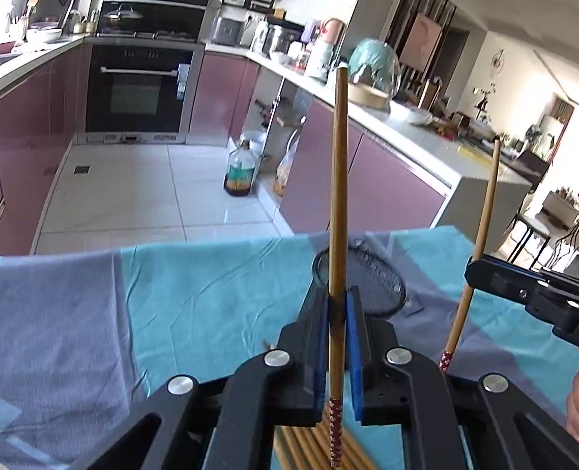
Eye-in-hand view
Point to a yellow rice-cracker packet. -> I don't see a yellow rice-cracker packet.
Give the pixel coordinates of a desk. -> [78, 321]
